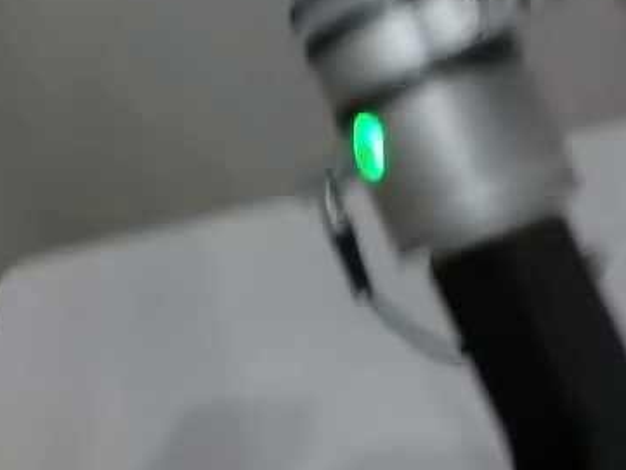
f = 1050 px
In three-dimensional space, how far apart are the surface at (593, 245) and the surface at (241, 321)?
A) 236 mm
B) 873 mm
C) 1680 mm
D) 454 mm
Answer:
A
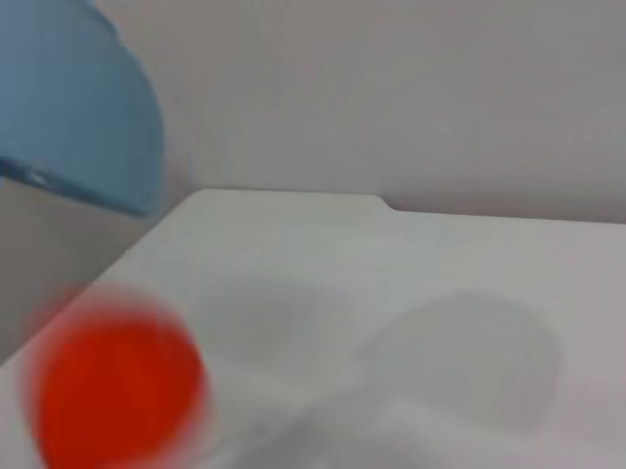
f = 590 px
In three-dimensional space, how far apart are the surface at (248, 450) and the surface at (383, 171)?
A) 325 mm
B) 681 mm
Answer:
A
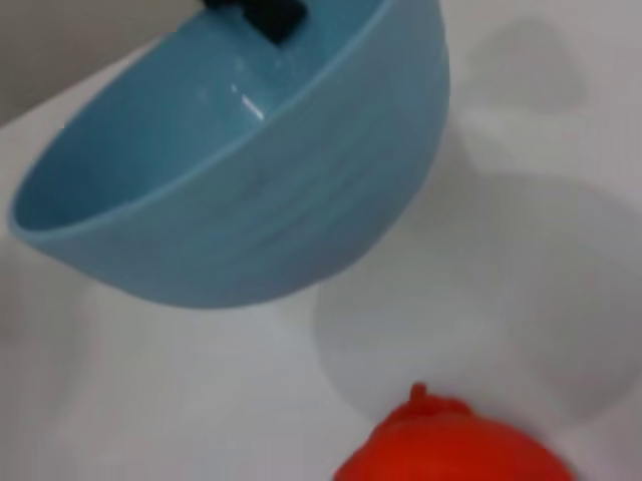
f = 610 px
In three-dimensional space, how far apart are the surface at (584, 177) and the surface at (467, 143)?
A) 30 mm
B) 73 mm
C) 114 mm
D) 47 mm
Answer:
B
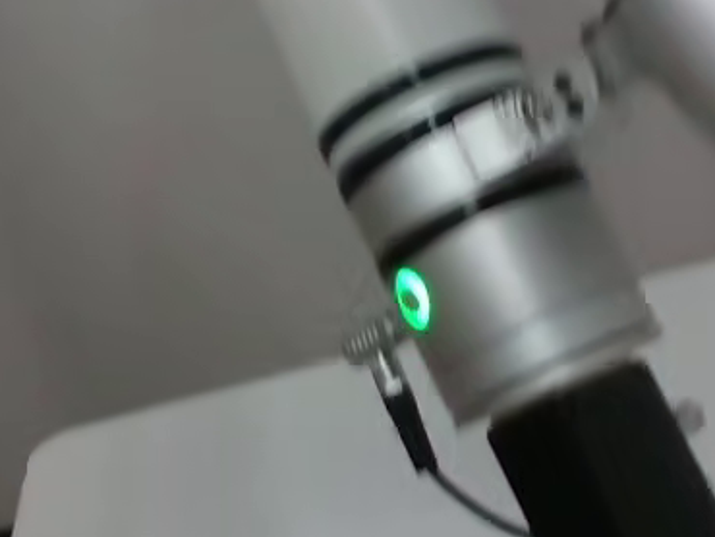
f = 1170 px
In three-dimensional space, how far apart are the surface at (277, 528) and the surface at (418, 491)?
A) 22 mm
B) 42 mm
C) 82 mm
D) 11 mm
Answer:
C
